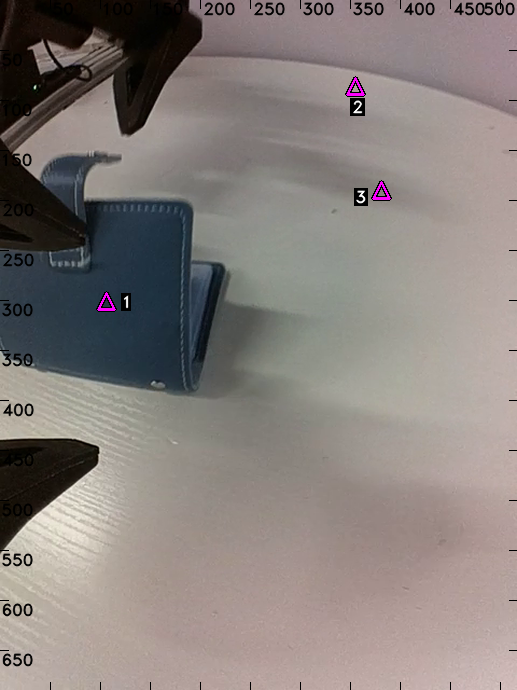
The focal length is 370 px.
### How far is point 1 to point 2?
40 centimetres

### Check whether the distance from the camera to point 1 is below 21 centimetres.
yep

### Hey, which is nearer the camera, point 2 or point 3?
point 3

